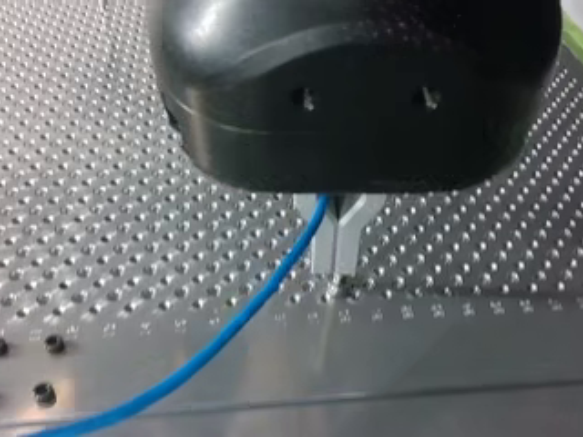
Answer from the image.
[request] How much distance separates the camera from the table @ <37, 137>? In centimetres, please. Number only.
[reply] 45.1
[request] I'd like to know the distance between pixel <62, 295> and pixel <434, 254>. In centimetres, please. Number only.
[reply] 24.4
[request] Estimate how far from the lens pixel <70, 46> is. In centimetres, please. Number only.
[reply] 57.0
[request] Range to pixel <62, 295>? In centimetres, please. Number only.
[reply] 33.5
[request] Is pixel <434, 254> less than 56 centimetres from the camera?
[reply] Yep
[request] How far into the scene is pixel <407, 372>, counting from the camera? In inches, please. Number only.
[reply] 12.3
